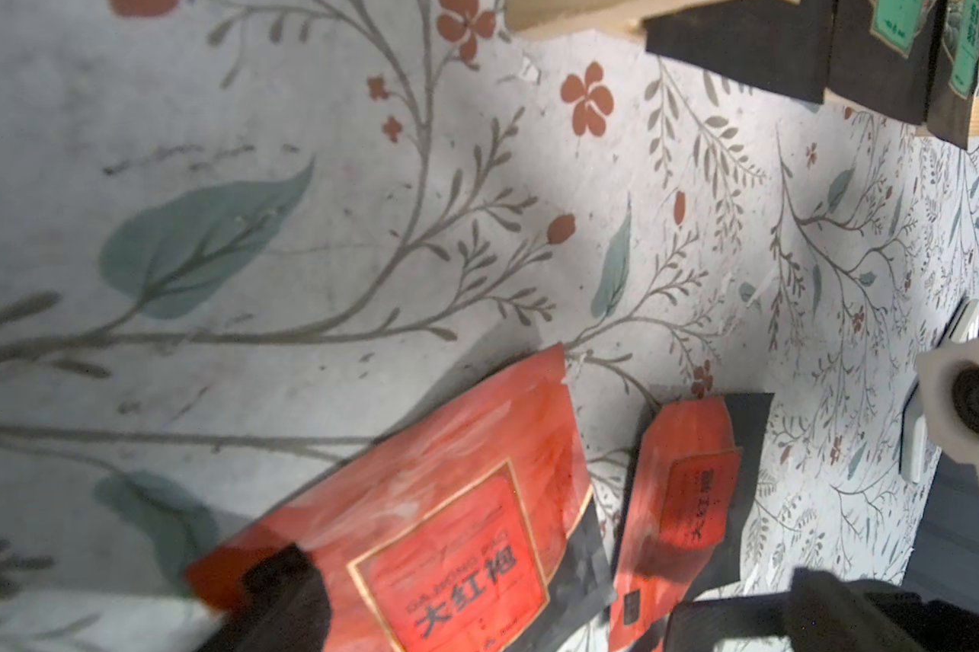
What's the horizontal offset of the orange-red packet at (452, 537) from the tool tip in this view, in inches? 0.9 in left.
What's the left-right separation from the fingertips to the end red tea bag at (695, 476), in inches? Probably 2.0 in right.
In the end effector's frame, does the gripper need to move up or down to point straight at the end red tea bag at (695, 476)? The gripper should go down.
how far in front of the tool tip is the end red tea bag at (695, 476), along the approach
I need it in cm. About 7.5 cm.
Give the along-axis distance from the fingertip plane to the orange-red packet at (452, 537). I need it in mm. 19 mm along the approach axis.
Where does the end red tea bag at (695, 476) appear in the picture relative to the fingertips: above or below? The end red tea bag at (695, 476) appears above the fingertips in the picture.
